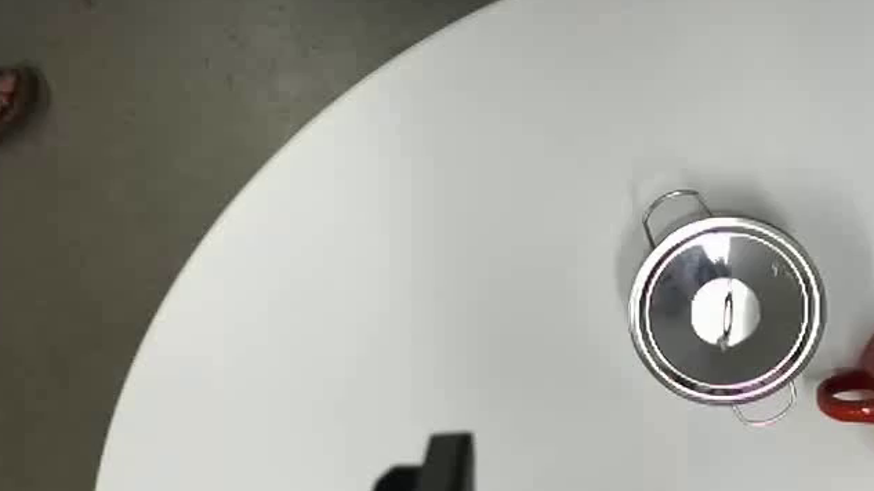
Q1. I'm wondering whether the silver pot near (724, 295) is less wide than 5 cm. Yes or no?
A1. No

Q2. How far is it from the handle near (852, 408) over to the silver pot near (724, 295)? A rough figure will do. Reply in plain English.
A2. The real-world distance between the handle near (852, 408) and the silver pot near (724, 295) is approximately 9 cm.

Q3. depth of the handle near (852, 408)
A rough figure will do. Reply in plain English.
A3. The handle near (852, 408) is at a depth of 54 cm.

